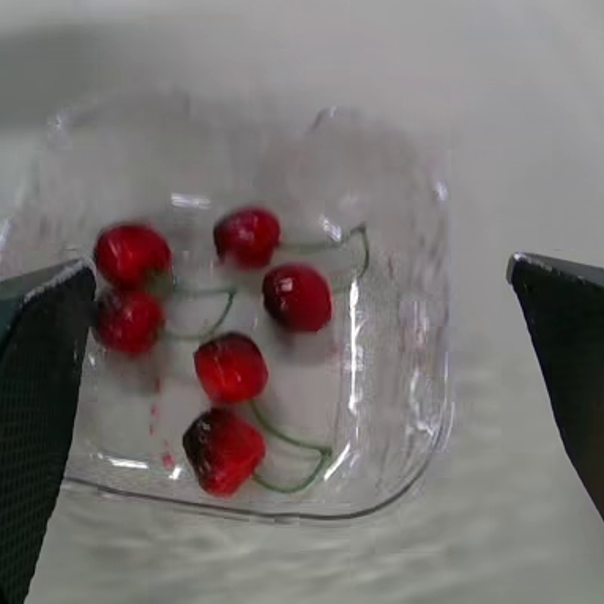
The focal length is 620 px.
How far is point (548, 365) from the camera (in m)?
0.090
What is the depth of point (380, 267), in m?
0.294
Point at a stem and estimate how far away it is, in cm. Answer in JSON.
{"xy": [260, 481], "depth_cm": 24.4}
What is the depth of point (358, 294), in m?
0.288
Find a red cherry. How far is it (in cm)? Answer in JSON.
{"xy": [297, 292], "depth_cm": 26.6}
